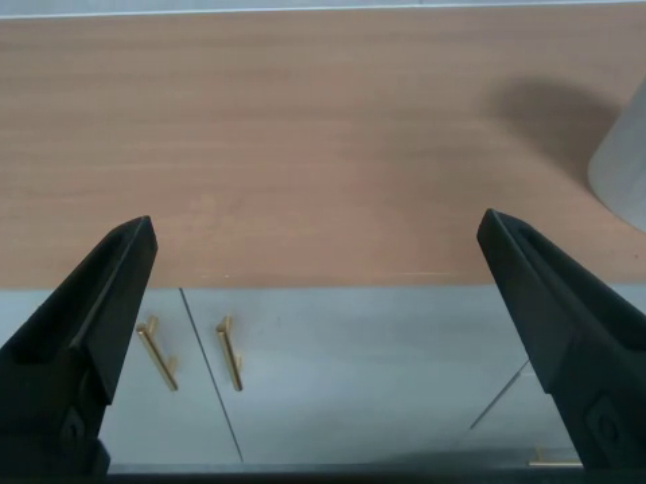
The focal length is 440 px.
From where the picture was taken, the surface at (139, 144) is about 50 cm away.
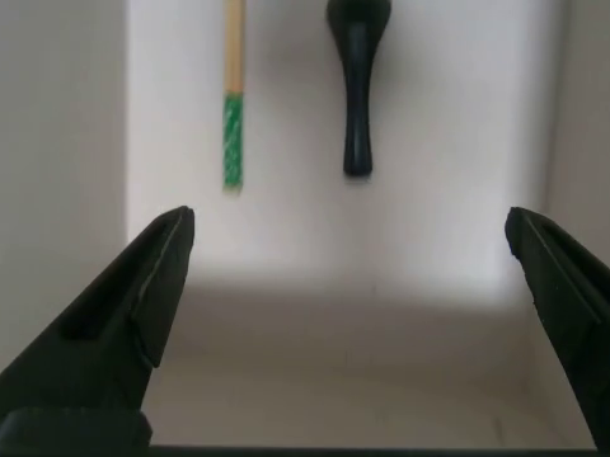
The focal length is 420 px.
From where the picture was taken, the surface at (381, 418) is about 28 cm away.
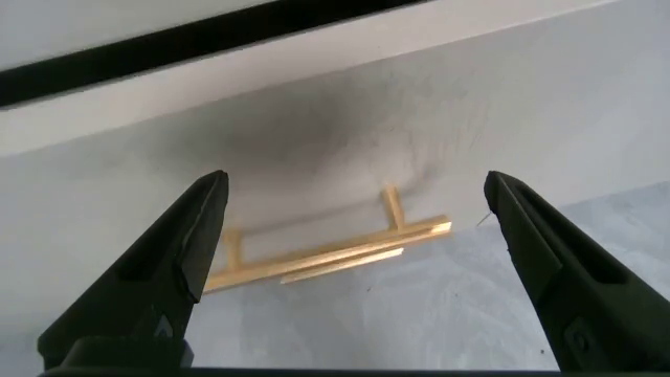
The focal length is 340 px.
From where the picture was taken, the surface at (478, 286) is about 61 cm away.
